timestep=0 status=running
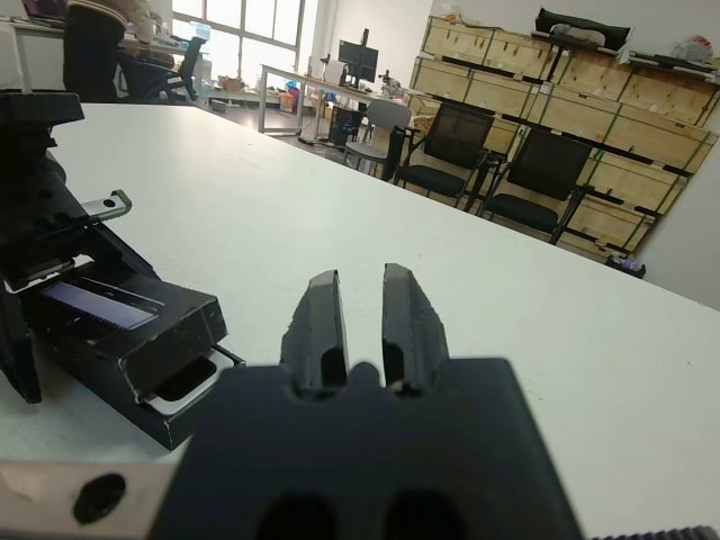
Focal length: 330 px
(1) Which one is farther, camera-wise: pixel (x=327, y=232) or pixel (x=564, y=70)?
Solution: pixel (x=564, y=70)
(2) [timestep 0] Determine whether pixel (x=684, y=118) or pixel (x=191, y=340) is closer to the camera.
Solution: pixel (x=191, y=340)
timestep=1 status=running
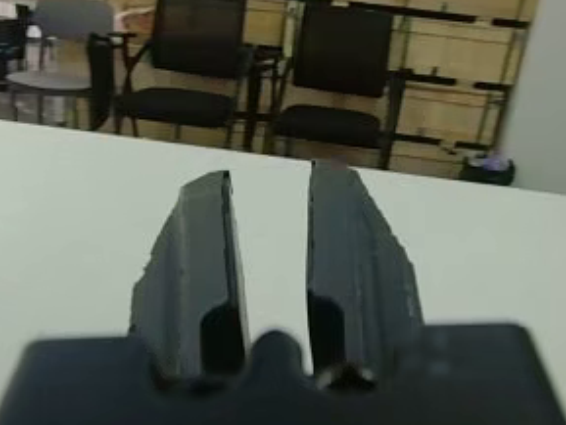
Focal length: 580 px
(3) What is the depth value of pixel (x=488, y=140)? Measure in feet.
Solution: 8.7 feet
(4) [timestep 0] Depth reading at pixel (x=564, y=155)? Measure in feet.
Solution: 7.0 feet
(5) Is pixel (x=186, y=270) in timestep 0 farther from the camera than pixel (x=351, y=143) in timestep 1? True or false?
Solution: false
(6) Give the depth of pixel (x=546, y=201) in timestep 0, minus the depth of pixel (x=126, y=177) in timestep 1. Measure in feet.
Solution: 5.9 feet
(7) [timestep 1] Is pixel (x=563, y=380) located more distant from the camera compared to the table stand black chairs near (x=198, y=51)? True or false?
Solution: false
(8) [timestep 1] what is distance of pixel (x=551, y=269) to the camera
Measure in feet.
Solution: 1.5 feet
